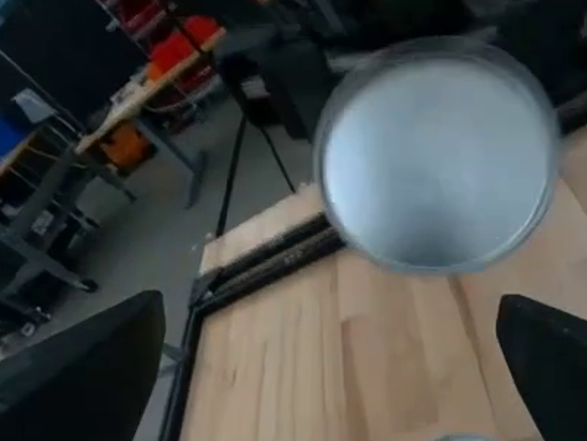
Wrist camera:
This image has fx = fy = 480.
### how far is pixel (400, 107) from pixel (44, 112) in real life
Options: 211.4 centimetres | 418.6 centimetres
418.6 centimetres

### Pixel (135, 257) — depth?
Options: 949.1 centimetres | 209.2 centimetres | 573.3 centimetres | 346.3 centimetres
346.3 centimetres

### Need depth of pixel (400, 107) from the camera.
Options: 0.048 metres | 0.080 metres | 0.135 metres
0.135 metres

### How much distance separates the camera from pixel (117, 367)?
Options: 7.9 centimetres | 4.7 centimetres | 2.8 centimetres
7.9 centimetres

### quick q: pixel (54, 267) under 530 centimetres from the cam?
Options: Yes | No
Yes

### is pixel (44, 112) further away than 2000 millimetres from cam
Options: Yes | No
Yes

